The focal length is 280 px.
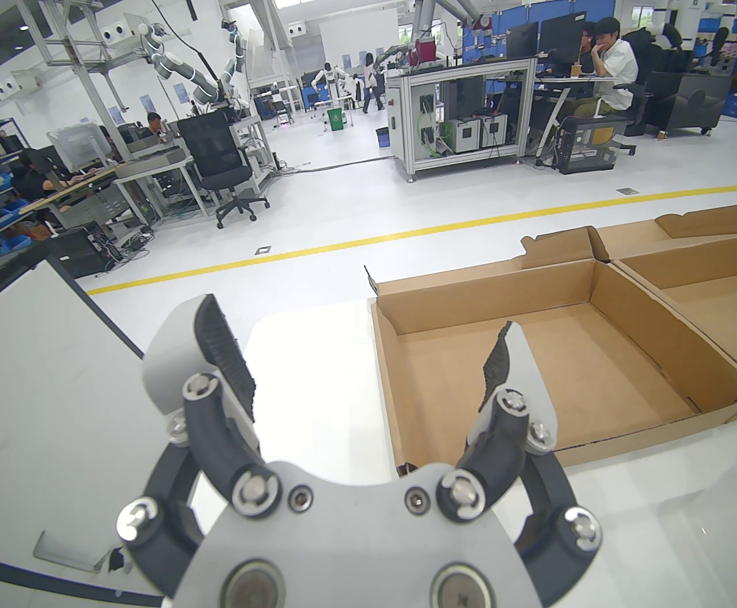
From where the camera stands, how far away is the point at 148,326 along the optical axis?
183.6 cm

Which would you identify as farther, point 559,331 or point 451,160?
point 451,160

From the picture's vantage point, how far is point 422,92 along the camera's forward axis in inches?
103.68

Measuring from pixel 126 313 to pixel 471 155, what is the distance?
11.647 ft

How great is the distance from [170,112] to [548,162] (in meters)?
5.083

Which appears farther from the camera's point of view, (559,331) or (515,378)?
(559,331)

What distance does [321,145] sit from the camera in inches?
192.30

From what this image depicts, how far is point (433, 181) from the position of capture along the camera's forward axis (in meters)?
2.879

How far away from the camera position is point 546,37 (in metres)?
2.410

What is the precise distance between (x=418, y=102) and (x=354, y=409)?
3236 mm

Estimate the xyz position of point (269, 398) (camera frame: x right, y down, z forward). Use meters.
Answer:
(-0.124, 0.123, 0.376)

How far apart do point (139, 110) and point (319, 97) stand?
3608 mm

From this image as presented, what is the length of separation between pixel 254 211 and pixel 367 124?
3.577 m

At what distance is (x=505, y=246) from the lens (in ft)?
5.937

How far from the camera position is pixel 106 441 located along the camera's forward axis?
0.422 metres

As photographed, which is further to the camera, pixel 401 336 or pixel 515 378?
pixel 401 336

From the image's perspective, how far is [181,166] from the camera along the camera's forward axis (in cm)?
290.6

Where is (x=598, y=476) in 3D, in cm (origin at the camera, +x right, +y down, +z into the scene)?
(21.8, 15.3, 23.4)

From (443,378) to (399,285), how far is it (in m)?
0.151

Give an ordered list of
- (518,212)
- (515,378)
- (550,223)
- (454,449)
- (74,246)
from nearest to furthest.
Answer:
1. (515,378)
2. (454,449)
3. (550,223)
4. (518,212)
5. (74,246)

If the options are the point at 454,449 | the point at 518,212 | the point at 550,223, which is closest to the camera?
the point at 454,449

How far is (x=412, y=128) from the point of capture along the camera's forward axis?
8.972 feet

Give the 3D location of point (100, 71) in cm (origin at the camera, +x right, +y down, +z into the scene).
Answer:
(-337.5, -309.2, 316.2)
